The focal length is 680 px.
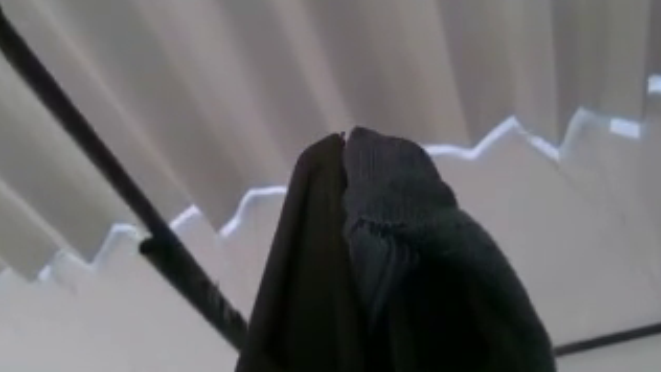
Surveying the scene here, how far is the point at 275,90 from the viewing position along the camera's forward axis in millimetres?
1434

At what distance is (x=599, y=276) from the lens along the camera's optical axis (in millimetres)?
1375

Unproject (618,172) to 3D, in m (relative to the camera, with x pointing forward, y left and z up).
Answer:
(1.494, -0.619, 0.030)

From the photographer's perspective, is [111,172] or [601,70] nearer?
[111,172]

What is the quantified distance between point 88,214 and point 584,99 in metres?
1.216

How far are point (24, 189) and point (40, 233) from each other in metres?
0.185

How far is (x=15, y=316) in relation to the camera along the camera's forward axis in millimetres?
1698

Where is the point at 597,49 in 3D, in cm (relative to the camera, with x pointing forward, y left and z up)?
(142.5, -55.0, 28.4)

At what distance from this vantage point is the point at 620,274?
1.365m

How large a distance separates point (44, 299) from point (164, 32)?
83.0 centimetres

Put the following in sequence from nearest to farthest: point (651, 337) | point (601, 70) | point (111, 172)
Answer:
1. point (111, 172)
2. point (651, 337)
3. point (601, 70)

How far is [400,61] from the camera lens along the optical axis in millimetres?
1436

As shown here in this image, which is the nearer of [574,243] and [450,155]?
[574,243]

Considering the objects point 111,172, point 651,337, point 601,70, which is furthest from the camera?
point 601,70

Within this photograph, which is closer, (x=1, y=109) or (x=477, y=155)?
(x=1, y=109)

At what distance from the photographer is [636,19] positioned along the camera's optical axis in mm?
1341

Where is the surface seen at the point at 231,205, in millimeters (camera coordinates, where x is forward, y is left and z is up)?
(1687, 248, -50)

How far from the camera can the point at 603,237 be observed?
142.0 cm

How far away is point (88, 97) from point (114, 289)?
527 millimetres

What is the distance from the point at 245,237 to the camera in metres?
1.663

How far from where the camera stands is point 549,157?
5.121 feet

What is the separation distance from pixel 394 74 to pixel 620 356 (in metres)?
0.704

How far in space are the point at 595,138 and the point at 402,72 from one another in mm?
472
